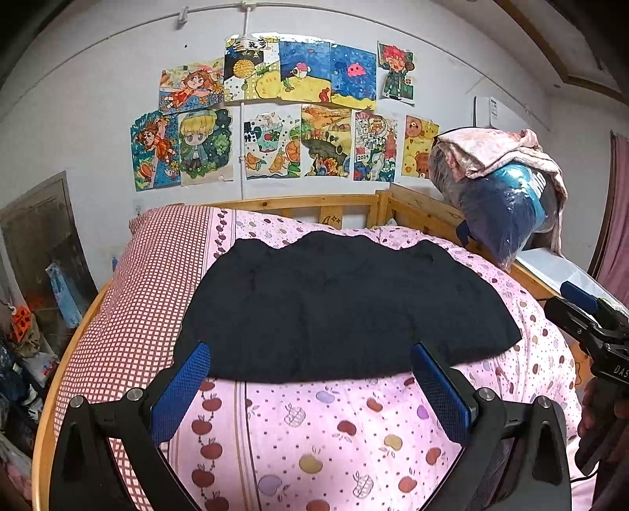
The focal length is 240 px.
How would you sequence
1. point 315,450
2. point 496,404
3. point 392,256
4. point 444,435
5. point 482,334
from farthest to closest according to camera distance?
point 392,256 → point 482,334 → point 444,435 → point 315,450 → point 496,404

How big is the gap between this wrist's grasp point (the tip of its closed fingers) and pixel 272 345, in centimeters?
10.2

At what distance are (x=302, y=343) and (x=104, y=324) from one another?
33.7 centimetres

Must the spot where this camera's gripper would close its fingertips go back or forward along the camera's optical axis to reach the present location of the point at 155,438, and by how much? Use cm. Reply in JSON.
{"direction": "back", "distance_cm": 7.8}

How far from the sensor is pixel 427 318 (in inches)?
10.22

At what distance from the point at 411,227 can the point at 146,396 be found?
3.781ft

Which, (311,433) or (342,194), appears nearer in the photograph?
(311,433)

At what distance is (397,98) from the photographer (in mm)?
986

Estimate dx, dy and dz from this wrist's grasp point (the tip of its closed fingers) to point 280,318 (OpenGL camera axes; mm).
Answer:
(-28, -12, -108)

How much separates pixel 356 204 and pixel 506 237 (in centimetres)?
77.9

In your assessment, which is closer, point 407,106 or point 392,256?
point 392,256

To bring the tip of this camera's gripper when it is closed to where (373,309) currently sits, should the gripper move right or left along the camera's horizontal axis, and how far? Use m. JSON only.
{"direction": "right", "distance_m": 0.070}

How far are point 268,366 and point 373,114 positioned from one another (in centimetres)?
126.1

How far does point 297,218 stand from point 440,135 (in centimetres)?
75.7

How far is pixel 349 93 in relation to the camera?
36.63 inches

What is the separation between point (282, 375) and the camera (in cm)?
21.8

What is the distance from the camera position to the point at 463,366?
0.953 feet

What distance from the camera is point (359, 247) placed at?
388mm

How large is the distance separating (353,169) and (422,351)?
120.6 cm

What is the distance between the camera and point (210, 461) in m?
0.135

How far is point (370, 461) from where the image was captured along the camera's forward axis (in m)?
0.161

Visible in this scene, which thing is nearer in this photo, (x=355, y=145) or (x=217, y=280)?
(x=217, y=280)

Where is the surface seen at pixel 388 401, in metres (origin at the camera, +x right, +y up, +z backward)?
(0.087, -0.141, -0.228)

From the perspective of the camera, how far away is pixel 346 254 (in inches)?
13.81

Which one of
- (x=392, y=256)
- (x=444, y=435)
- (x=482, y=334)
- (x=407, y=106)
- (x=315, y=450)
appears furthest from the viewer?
(x=407, y=106)

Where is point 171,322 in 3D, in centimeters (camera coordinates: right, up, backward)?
(-20.5, -7.4, -31.1)

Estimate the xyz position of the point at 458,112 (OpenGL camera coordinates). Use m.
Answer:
(0.961, 1.036, -1.079)
